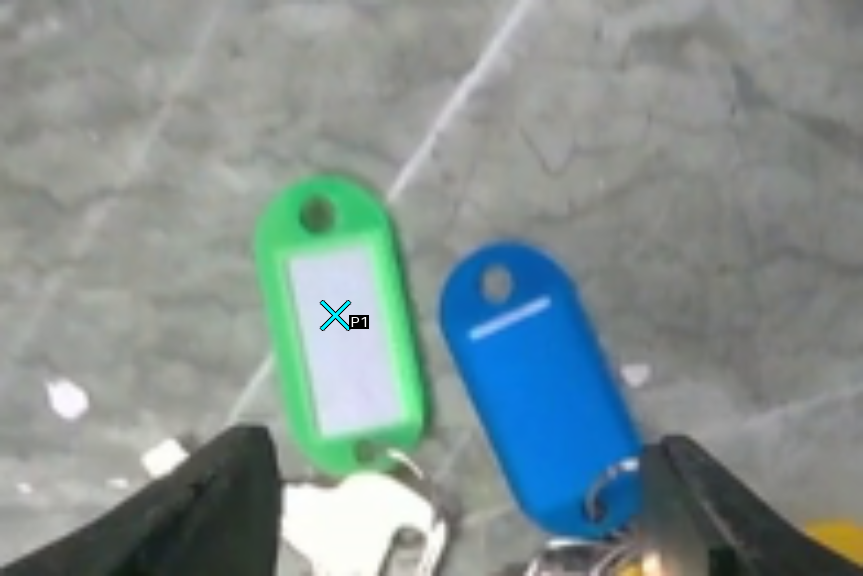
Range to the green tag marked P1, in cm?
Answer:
20 cm.
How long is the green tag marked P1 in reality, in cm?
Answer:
close to 5 cm
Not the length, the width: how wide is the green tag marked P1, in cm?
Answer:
I'd say 2 cm.
